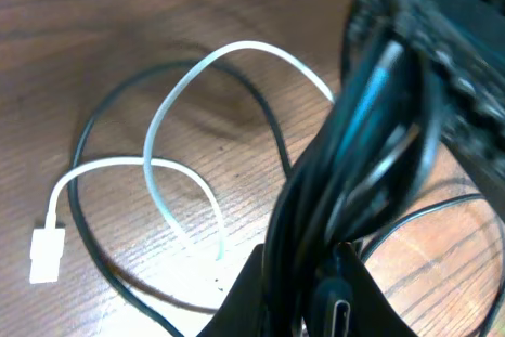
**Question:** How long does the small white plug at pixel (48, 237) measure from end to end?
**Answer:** about 2.8 cm

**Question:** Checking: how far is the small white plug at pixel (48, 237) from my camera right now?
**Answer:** about 18.5 cm

